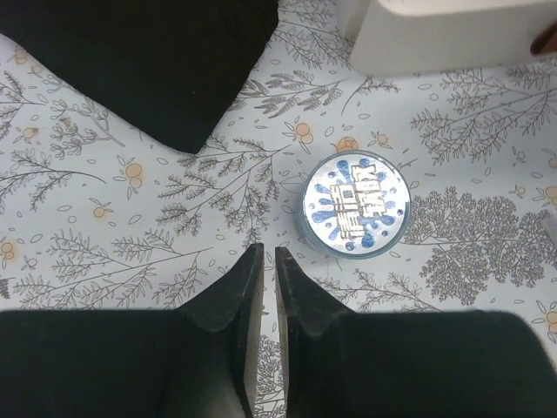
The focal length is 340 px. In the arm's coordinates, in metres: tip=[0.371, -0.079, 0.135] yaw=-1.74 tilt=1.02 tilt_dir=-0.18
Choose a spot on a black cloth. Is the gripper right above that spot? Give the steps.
Black cloth: at (167, 64)
Spot straight below the gripper: (269, 256)
Offset right in the image ≈ -0.079 m
Offset up in the image ≈ 0.145 m
Image right, in the arm's axes = (cos(yaw), sin(yaw)) = (cos(-1.74), sin(-1.74)) = (-0.168, -0.986)
Image up, in the arm's axes = (-sin(yaw), cos(yaw)) = (0.986, -0.168)
Move = offset right * image right + offset up * image up = -0.079 * (-0.168, -0.986) + 0.145 * (0.986, -0.168) = (0.156, 0.054) m
Goal = tip + move = (0.371, -0.079) + (0.156, 0.054) = (0.527, -0.025) m
Distance to move = sqrt(0.156^2 + 0.054^2) = 0.165 m
Lined up (within 0.02 m)? 0.165 >= 0.02, so no
